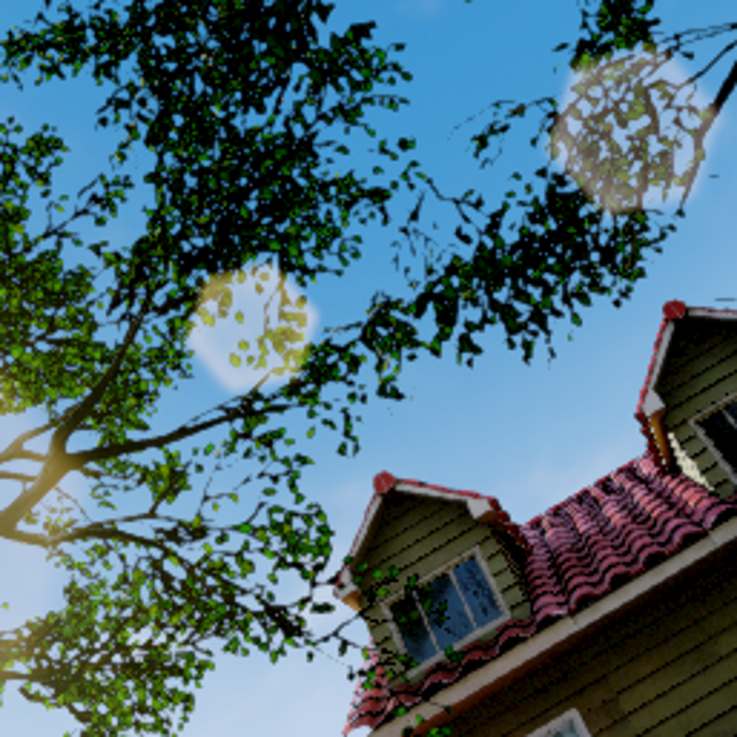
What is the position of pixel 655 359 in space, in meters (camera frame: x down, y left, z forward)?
(-0.19, -4.17, 13.15)

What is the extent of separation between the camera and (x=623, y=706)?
37.9 ft

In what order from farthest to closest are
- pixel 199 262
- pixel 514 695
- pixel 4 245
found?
pixel 4 245
pixel 514 695
pixel 199 262

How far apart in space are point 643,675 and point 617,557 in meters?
1.47

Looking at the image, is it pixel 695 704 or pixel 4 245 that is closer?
pixel 695 704

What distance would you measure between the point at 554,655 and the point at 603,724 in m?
0.94

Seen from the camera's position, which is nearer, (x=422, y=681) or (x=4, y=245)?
(x=422, y=681)

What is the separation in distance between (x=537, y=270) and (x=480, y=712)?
6.39 meters

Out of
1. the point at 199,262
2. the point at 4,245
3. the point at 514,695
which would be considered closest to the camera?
the point at 199,262

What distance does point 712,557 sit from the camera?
11.7 meters

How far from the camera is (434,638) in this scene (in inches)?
508

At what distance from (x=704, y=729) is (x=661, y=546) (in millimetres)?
2105

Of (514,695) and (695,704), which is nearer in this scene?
(695,704)

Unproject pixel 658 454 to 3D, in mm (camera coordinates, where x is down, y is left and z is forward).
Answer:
(1267, -4571, 14472)

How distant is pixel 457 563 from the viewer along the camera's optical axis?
43.4ft

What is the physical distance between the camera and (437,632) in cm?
1294

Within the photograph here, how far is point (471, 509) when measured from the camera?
1321 cm

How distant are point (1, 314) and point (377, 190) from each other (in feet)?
22.0

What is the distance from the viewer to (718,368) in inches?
512

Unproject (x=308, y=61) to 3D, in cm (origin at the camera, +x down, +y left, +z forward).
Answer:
(-292, 56, 839)

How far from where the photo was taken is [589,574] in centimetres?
1264

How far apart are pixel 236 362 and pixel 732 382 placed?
6914mm

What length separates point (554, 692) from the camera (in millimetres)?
11934
